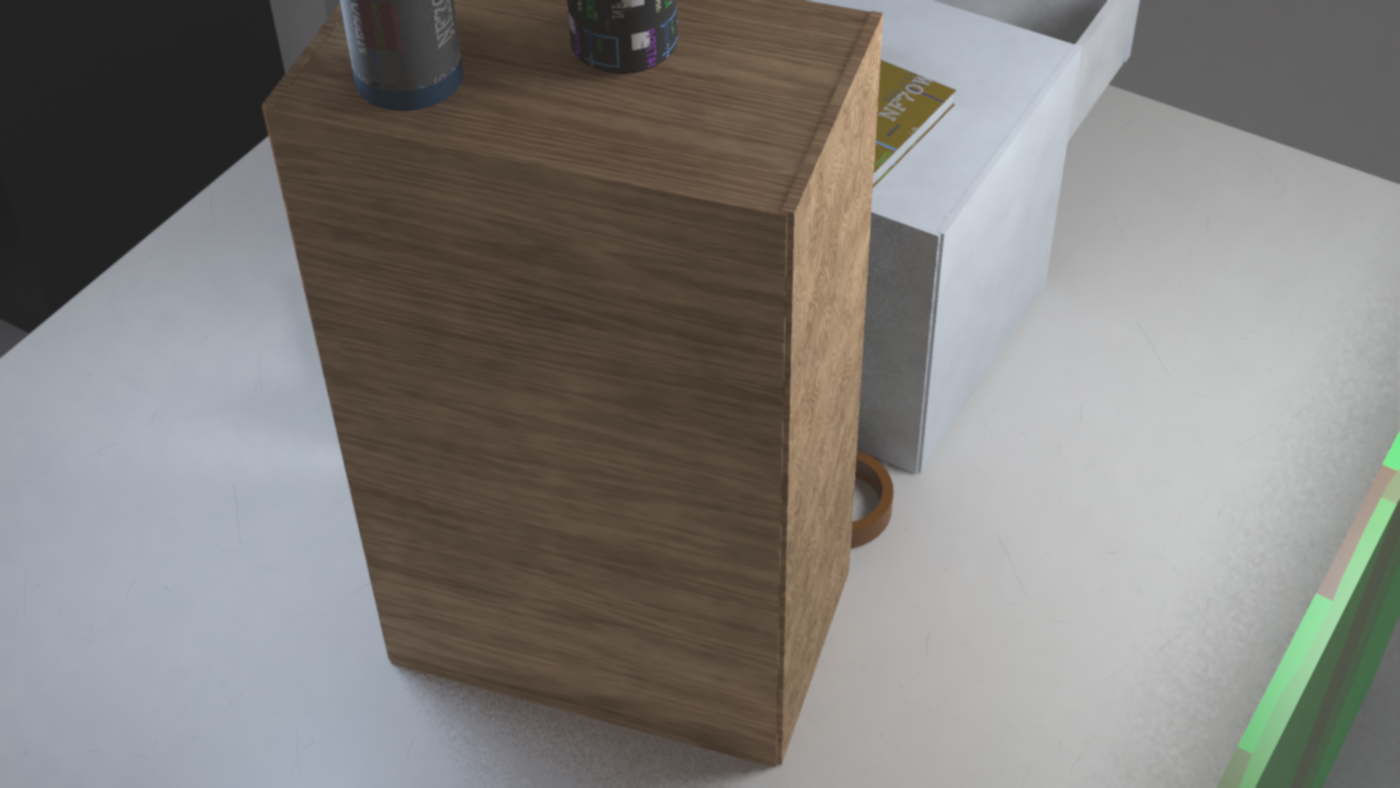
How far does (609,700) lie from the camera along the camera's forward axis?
150.6 centimetres

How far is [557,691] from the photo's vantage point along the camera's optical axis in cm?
152.1

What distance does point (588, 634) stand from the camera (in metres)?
1.451

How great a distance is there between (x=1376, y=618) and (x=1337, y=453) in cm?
18.5

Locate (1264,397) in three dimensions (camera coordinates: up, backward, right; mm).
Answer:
(-3, -1756, 509)

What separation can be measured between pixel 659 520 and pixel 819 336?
0.177 meters

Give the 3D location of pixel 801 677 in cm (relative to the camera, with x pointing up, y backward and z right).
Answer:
(-21.8, -149.9, 7.8)

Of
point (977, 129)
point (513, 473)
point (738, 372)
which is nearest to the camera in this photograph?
point (738, 372)

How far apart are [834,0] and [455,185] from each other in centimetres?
65.1

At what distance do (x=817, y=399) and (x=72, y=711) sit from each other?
675mm

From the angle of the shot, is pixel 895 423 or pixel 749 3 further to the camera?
pixel 895 423

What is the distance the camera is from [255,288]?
6.161ft

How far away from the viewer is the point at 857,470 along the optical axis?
1690mm

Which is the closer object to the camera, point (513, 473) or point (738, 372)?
point (738, 372)

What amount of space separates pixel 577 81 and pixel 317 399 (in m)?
0.687

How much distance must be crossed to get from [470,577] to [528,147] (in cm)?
42.5

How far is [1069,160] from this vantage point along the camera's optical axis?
78.22 inches

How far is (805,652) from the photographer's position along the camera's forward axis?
4.892 feet

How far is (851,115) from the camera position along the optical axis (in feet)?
3.906

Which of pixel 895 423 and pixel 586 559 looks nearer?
pixel 586 559

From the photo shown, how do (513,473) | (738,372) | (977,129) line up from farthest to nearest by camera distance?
(977,129), (513,473), (738,372)

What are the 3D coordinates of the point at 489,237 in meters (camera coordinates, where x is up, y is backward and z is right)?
(0.095, -1.179, -0.127)

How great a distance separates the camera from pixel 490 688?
5.086 ft
